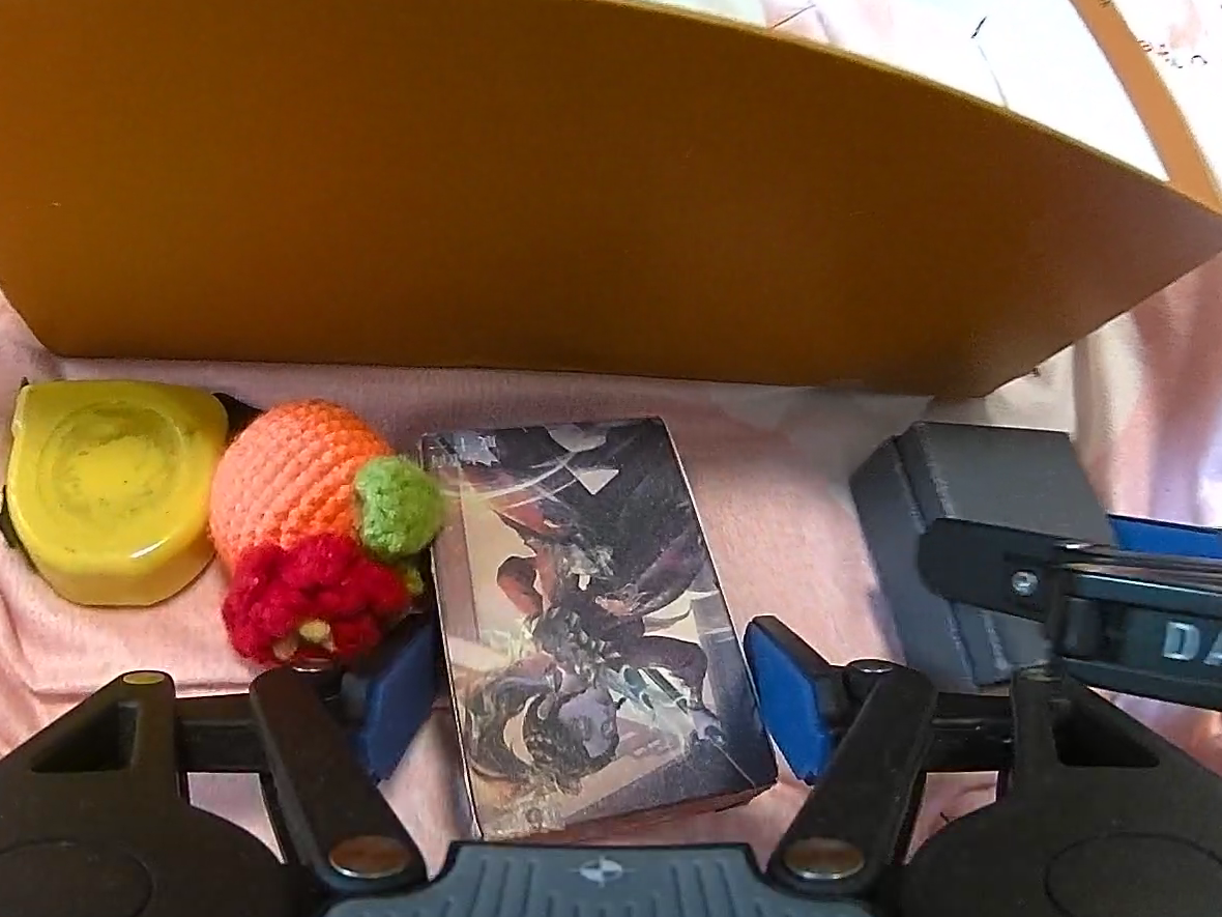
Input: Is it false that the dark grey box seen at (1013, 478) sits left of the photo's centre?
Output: yes
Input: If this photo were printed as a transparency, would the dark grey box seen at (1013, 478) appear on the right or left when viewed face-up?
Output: right
